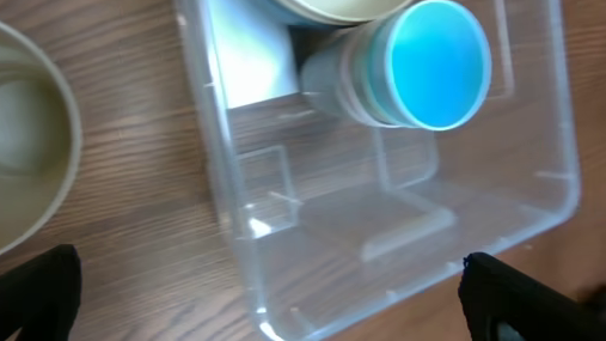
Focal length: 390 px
To set a cup down as far from the light blue cup at (429, 55) as possible, which side of the image should it go on, left or right?

left

Suppose the image is cut down the middle and the two halves trade places. Would the light blue cup at (429, 55) then sit in the right-hand half?

no

